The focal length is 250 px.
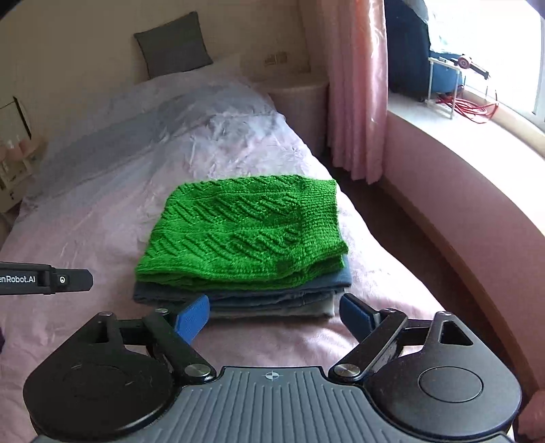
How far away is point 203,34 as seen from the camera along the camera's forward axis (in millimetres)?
1163

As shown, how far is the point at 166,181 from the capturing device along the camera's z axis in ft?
2.30

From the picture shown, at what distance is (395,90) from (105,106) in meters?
1.66

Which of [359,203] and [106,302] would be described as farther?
[359,203]

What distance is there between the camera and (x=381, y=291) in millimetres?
355

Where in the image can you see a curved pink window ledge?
[477,191]

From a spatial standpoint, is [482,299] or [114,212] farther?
[482,299]

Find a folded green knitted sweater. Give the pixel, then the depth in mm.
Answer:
(245,232), 342 mm

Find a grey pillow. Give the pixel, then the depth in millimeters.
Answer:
[174,44], 1114 millimeters

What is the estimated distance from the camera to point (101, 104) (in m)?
1.06

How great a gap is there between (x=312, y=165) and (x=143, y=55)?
1360 mm

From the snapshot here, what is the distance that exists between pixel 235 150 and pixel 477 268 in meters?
1.02

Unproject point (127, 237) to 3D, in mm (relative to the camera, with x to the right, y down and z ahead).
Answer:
(-363, 0, 566)

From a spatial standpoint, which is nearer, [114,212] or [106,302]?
[106,302]

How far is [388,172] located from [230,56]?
116.2 centimetres

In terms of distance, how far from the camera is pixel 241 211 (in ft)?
1.22

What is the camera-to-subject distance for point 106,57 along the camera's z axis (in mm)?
1039

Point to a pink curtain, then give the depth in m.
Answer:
(358,89), 0.975 m

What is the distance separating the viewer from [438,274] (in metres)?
0.95

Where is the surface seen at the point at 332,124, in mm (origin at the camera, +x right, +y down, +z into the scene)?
(337, -644, 1336)

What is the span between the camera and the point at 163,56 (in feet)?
3.71

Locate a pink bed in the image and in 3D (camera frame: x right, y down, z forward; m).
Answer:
(85,232), at (-0.556, -0.014, 0.610)
